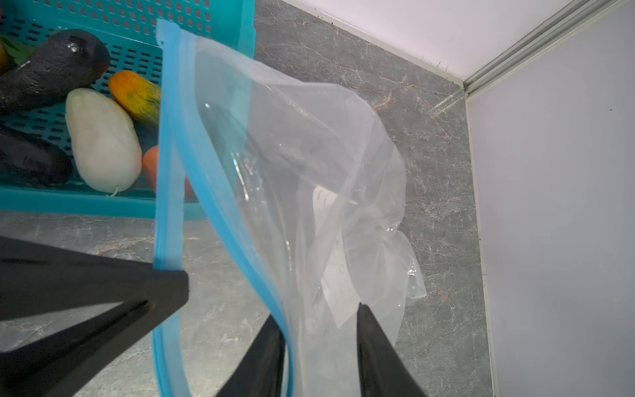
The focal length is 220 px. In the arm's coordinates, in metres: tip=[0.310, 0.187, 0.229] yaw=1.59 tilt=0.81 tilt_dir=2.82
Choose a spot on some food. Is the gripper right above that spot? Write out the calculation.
Food: pixel (104, 142)
Where the gripper would land: (263, 279)
Offset right in the picture ≈ -0.154 m
Offset up in the picture ≈ 0.117 m
Picture right, in the arm's axes = (cos(yaw), sin(yaw)) = (cos(1.59), sin(1.59)) = (-0.019, 1.000)
Picture up, in the arm's axes = (-sin(yaw), cos(yaw)) = (-1.000, -0.019)
Move = offset right × picture right + offset up × picture up = -0.154 × (-0.019, 1.000) + 0.117 × (-1.000, -0.019) = (-0.114, -0.156) m
Goal = tip + move = (0.310, 0.187) + (-0.114, -0.156) = (0.196, 0.031) m
Distance to move = √((-0.114)² + (-0.156)²) = 0.193 m
Lined up (within 0.02 m)? 0.193 ≥ 0.02, so no
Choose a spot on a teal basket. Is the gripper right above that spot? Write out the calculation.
Teal basket: pixel (122, 21)
Where the gripper would land: (263, 279)
Offset right in the picture ≈ -0.192 m
Offset up in the picture ≈ 0.289 m
Picture right, in the arm's axes = (cos(yaw), sin(yaw)) = (cos(1.59), sin(1.59)) = (-0.019, 1.000)
Picture up, in the arm's axes = (-sin(yaw), cos(yaw)) = (-1.000, -0.019)
Move = offset right × picture right + offset up × picture up = -0.192 × (-0.019, 1.000) + 0.289 × (-1.000, -0.019) = (-0.285, -0.197) m
Goal = tip + move = (0.310, 0.187) + (-0.285, -0.197) = (0.025, -0.010) m
Distance to move = √((-0.285)² + (-0.197)²) = 0.346 m
Lined up (within 0.02 m)? 0.346 ≥ 0.02, so no
